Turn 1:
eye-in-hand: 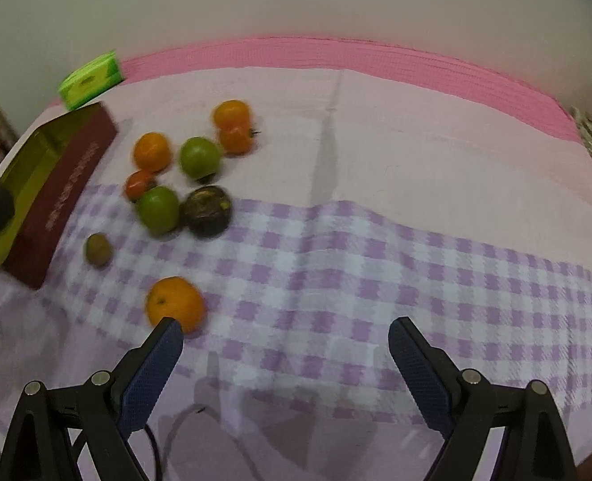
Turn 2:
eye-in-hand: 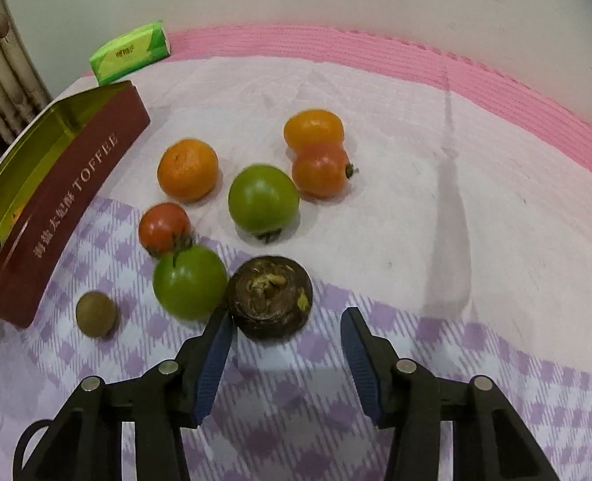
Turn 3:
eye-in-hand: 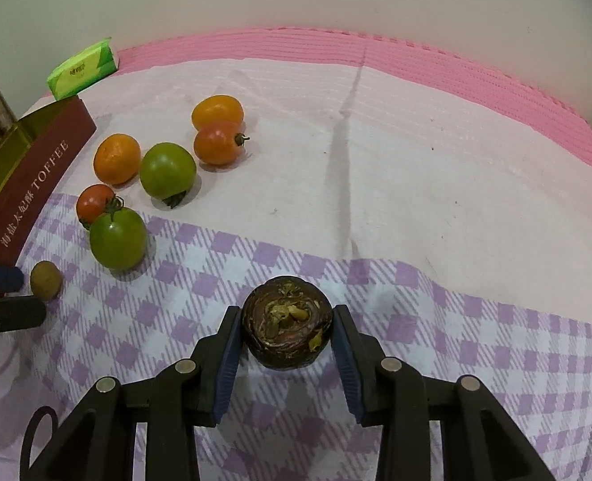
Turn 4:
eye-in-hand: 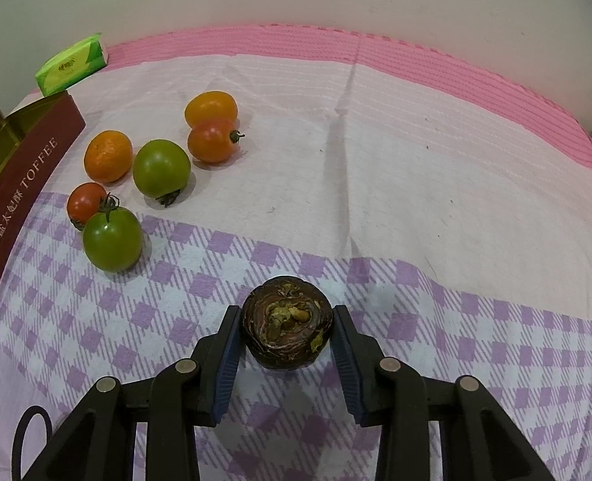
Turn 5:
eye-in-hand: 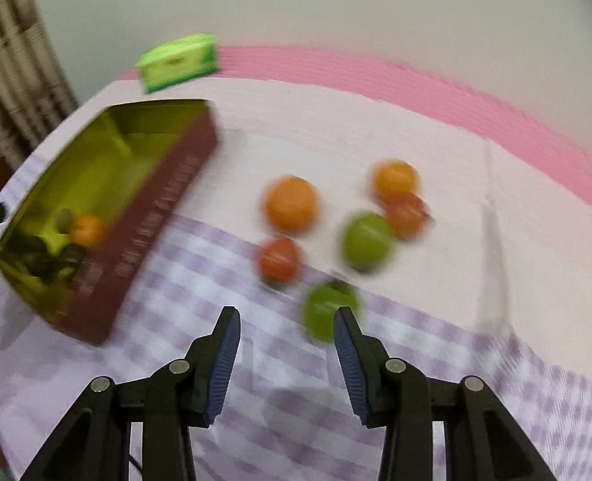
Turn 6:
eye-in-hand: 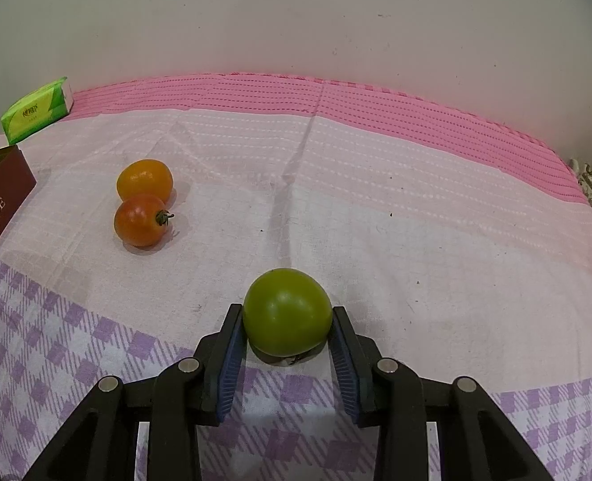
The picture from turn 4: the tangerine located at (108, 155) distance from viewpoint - 15.1 cm.
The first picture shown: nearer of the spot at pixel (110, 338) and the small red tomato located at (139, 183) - The spot at pixel (110, 338).
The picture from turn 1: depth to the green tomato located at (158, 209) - 17.8 cm.
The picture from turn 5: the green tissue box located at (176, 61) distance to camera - 33.5 cm.
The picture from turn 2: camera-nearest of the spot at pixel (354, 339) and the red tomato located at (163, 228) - The spot at pixel (354, 339).
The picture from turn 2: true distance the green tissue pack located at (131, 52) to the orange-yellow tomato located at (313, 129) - 37.7 cm.
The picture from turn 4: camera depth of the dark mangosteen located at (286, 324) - 10.1 cm.
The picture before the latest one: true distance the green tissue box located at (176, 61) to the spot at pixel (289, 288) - 39.4 cm.
